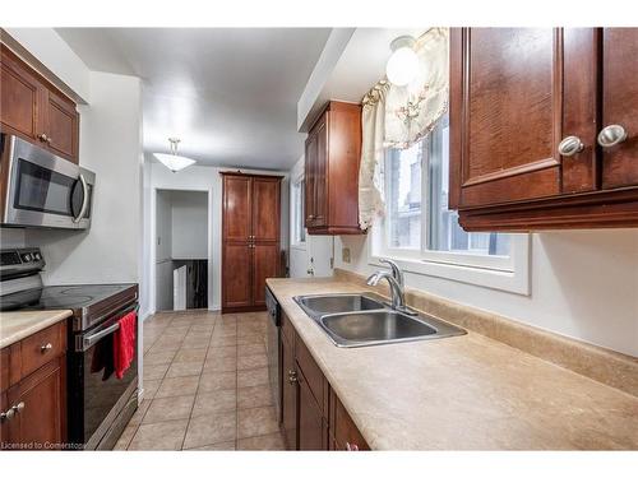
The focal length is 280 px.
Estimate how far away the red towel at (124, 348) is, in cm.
162.4
